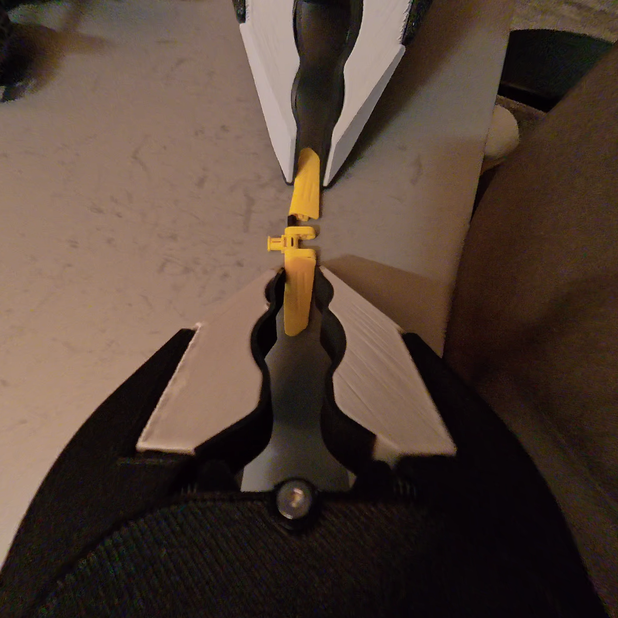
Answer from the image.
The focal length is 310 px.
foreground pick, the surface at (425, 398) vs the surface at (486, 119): the surface at (425, 398)
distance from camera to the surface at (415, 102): 7.2 in
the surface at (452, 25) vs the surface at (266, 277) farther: the surface at (452, 25)
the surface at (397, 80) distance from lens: 7.3 in
